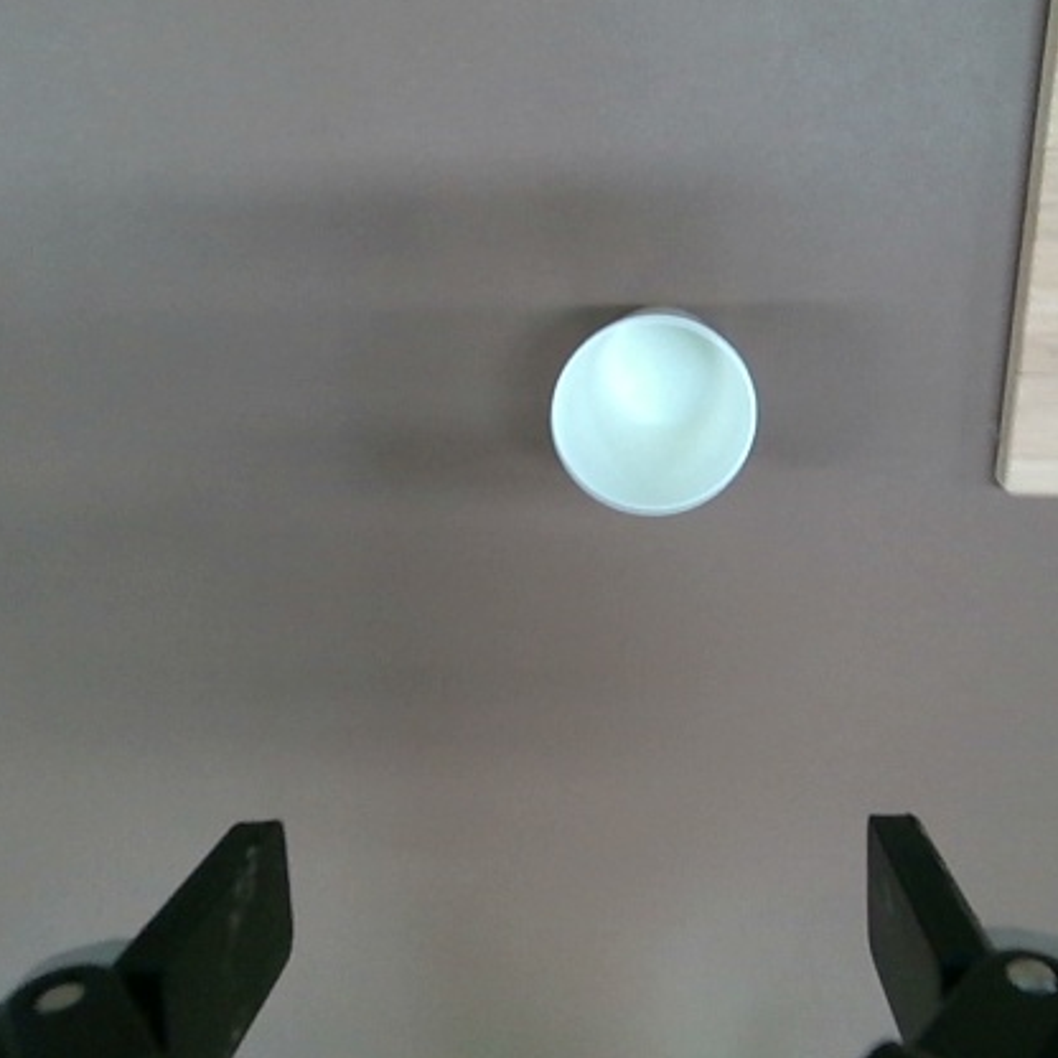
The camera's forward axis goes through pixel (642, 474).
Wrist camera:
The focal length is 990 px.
(1) What would the coordinates of the white cup be in the camera's reference frame (x right, y forward, z up), in centimeters?
Solution: [0.5, 39.2, 3.2]
